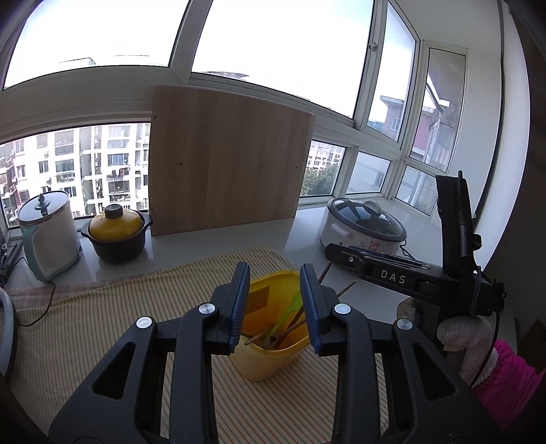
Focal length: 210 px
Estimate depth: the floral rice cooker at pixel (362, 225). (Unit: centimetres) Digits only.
54.0
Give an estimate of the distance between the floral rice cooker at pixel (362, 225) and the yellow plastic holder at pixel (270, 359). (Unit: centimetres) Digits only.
44.6
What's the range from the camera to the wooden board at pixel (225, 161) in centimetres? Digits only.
58.4
